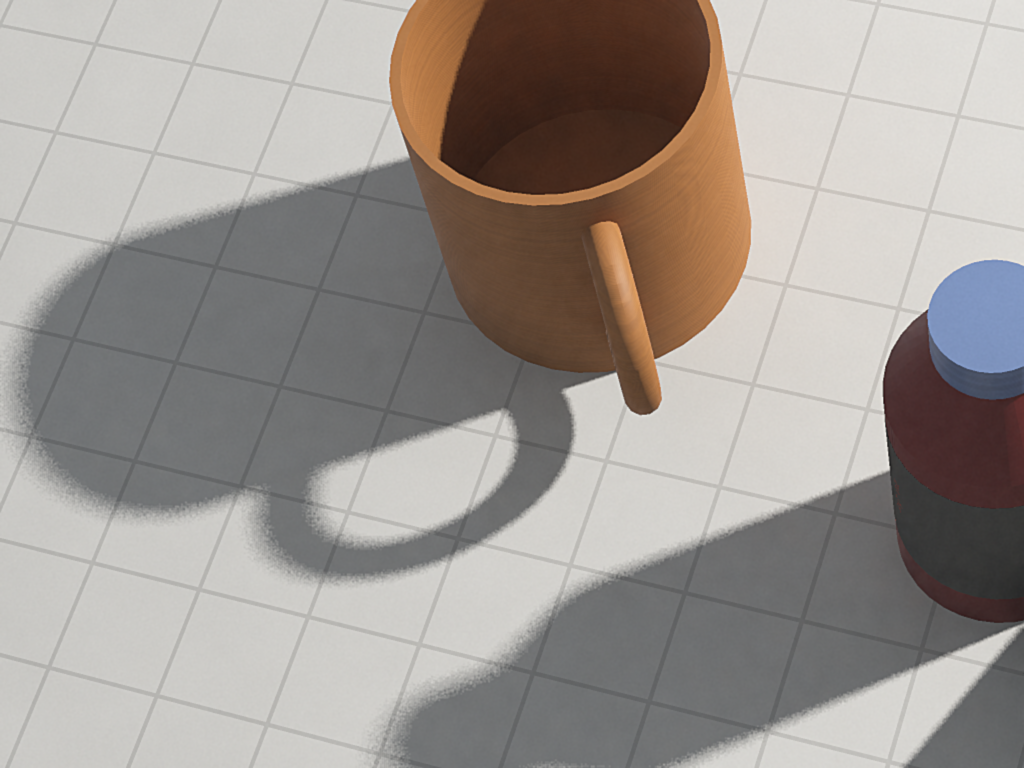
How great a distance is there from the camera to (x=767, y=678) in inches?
32.34

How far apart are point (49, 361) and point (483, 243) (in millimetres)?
148

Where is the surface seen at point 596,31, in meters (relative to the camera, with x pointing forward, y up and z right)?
(0.873, 0.097, 0.023)

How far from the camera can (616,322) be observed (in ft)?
2.609

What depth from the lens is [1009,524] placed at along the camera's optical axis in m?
0.768

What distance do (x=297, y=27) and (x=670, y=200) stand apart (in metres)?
0.177

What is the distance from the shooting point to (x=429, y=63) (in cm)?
84.6

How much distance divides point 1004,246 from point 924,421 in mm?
134

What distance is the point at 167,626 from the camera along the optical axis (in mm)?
855

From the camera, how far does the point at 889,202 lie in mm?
883

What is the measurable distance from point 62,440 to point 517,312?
13.7 centimetres

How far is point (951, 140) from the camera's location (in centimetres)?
89.0

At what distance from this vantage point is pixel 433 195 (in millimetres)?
824

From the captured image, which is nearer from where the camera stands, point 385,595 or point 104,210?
point 385,595

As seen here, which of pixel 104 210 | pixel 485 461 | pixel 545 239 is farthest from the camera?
pixel 104 210

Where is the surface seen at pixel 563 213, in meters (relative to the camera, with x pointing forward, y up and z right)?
(0.798, 0.043, 0.013)
